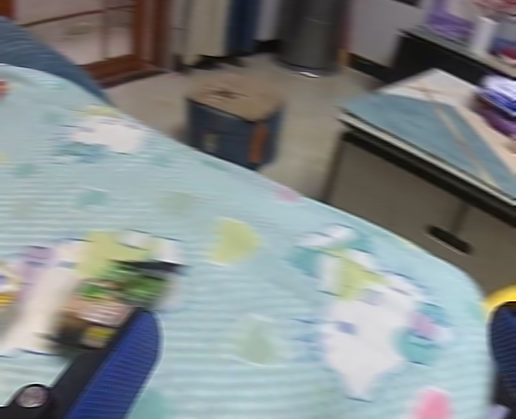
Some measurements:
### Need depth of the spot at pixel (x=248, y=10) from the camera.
Around 1.96 m

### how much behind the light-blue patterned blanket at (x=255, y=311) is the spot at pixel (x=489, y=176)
Around 0.46 m

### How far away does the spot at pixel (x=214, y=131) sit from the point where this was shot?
Around 1.25 m

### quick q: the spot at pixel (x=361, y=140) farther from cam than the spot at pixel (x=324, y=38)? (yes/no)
No

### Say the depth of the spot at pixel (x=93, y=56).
Around 1.84 m

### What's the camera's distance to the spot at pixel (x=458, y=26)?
Around 1.78 m

